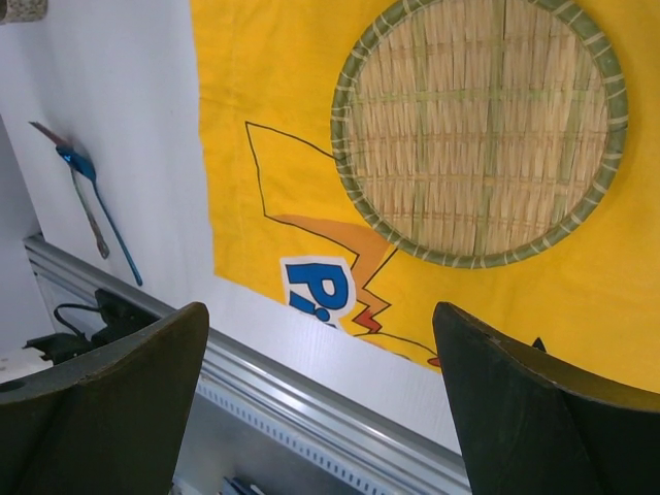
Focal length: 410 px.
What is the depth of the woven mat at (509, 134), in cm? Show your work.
True size ≈ 17.6 cm
Endpoints: (332, 134), (625, 134)
Size in pixels = 625 - 332 = 293 px
Depth = focal length * true size / size in pixels = 410 * 17.6 / 293 = 24.6 cm
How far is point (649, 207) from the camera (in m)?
0.231
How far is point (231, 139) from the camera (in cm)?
36.9
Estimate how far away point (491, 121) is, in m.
0.250
